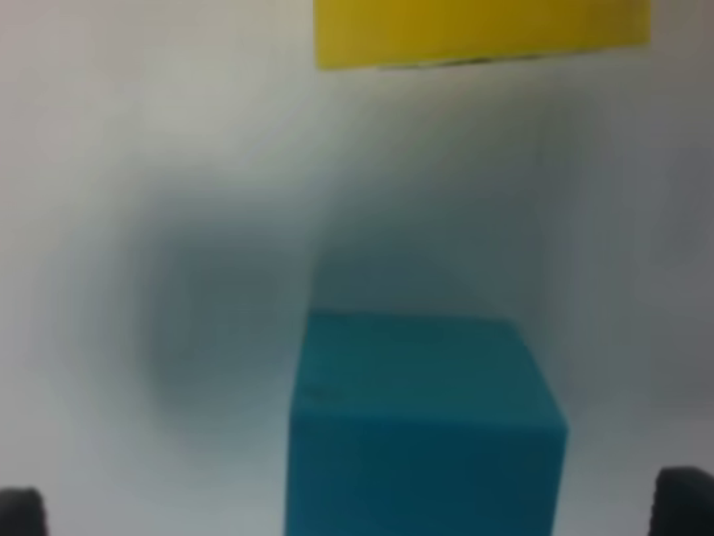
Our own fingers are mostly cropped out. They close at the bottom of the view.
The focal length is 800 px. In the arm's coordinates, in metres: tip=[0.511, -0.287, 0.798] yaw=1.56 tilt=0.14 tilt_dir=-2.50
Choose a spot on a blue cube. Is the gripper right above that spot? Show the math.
Blue cube: at (419, 460)
Spot straight below the gripper: (332, 515)
Gap right in the picture ≈ 0.012 m
Gap up in the picture ≈ 0.010 m
Picture right, in the arm's axes = (cos(yaw), sin(yaw)) = (cos(1.56), sin(1.56)) = (0.011, 1.000)
Picture up, in the arm's axes = (-sin(yaw), cos(yaw)) = (-1.000, 0.011)
Move = gap right × picture right + gap up × picture up = 0.012 × (0.011, 1.000) + 0.010 × (-1.000, 0.011) = (-0.010, 0.012) m
Goal = tip + move = (0.511, -0.287) + (-0.010, 0.012) = (0.501, -0.275) m
Length of the move = √((-0.010)² + 0.012²) = 0.016 m
Lined up (within 0.02 m)? 0.016 < 0.02, so yes
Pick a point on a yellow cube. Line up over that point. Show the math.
Yellow cube: at (482, 25)
Spot straight below the gripper: (332, 515)
Gap right in the picture ≈ 0.016 m
Gap up in the picture ≈ 0.068 m
Picture right, in the arm's axes = (cos(yaw), sin(yaw)) = (cos(1.56), sin(1.56)) = (0.011, 1.000)
Picture up, in the arm's axes = (-sin(yaw), cos(yaw)) = (-1.000, 0.011)
Move = gap right × picture right + gap up × picture up = 0.016 × (0.011, 1.000) + 0.068 × (-1.000, 0.011) = (-0.068, 0.017) m
Goal = tip + move = (0.511, -0.287) + (-0.068, 0.017) = (0.443, -0.270) m
Length of the move = √((-0.068)² + 0.017²) = 0.070 m
Already lined up (within 0.02 m)? 0.070 ≥ 0.02, so no
